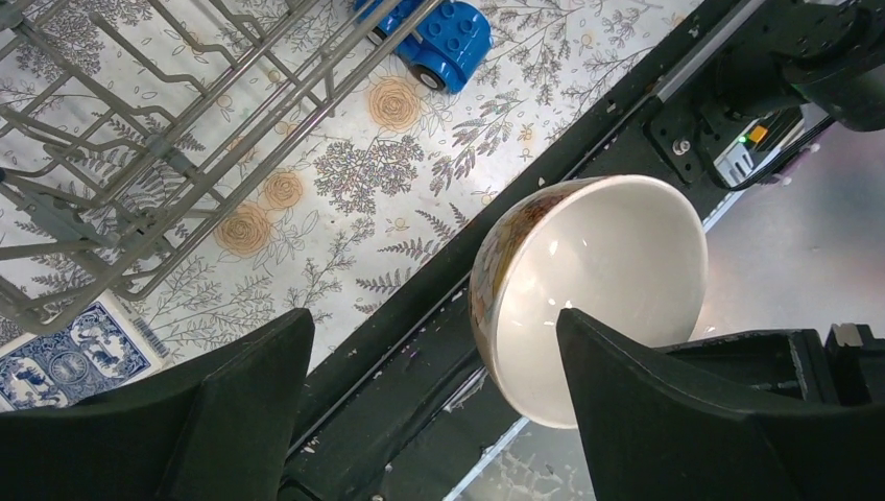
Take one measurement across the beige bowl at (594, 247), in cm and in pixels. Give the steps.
True span ~ 10.9 cm
Edge pixels: (486, 363), (689, 203)
Span in the image = sqrt((689 - 486)**2 + (363 - 203)**2) = 258 px
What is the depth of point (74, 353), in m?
0.293
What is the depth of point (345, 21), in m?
0.317
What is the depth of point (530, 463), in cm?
39.5
